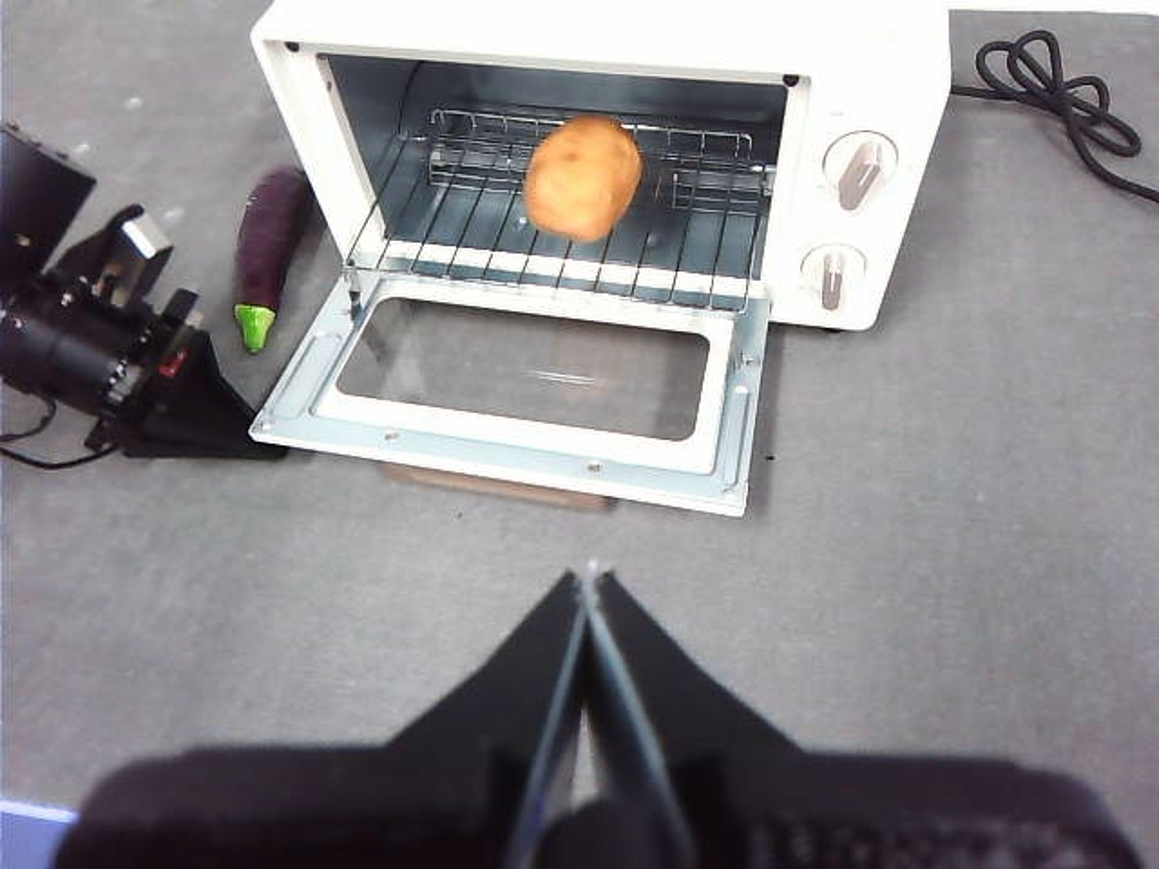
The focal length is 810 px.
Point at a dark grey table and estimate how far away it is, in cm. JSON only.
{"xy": [942, 545], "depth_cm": 46.7}
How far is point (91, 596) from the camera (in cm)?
47.1
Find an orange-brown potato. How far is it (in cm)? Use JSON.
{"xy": [584, 176], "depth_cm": 46.4}
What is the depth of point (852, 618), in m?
0.445
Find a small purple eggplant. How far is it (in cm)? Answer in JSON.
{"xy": [274, 245], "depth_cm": 60.0}
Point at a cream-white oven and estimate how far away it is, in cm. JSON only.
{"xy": [598, 37], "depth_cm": 41.4}
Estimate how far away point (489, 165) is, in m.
0.606
